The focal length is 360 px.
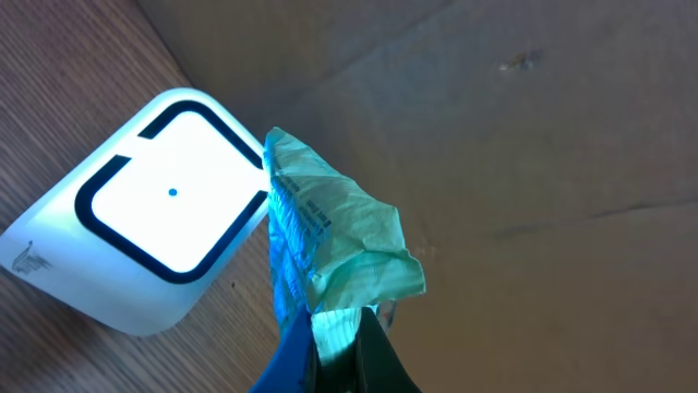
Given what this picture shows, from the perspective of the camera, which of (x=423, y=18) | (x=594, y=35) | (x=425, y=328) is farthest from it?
(x=425, y=328)

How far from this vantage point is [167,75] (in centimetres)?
27.8

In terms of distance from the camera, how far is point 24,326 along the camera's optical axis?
0.184m

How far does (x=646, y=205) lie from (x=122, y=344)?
0.304 metres

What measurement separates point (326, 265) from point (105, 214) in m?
0.141

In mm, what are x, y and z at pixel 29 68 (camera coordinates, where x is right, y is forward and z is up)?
(-194, 215, 78)

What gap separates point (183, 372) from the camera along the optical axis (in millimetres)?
230

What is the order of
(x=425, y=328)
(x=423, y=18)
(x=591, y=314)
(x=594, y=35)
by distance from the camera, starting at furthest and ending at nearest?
(x=425, y=328) → (x=591, y=314) → (x=423, y=18) → (x=594, y=35)

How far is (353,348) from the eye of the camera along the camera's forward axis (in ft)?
0.252

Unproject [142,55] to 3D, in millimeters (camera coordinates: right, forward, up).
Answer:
(-156, 268, 107)

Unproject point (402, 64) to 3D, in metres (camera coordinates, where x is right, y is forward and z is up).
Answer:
(0.034, 0.209, 0.077)

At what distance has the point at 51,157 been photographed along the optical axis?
211 millimetres

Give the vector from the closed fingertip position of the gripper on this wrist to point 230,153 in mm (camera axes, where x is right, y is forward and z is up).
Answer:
(-65, 106, 58)

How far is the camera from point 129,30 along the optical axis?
265mm

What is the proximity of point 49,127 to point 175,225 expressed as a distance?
11.4cm

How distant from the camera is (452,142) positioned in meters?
0.218

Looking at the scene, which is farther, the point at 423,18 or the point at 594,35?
the point at 423,18

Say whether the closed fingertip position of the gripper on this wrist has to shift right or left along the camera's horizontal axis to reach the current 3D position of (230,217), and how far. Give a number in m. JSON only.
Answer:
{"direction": "left", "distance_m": 0.065}

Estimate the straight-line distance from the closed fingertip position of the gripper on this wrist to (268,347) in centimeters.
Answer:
21.0

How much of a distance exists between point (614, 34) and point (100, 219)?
249 mm

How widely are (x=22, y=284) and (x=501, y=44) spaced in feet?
0.925

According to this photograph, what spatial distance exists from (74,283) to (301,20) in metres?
0.196

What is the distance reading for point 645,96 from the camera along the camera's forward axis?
16.1 cm

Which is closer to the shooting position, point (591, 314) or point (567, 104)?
point (567, 104)

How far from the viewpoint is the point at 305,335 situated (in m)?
0.075

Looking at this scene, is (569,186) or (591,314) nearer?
(569,186)

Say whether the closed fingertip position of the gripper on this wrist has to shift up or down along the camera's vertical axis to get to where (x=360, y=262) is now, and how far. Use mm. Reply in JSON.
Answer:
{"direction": "up", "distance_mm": 20}
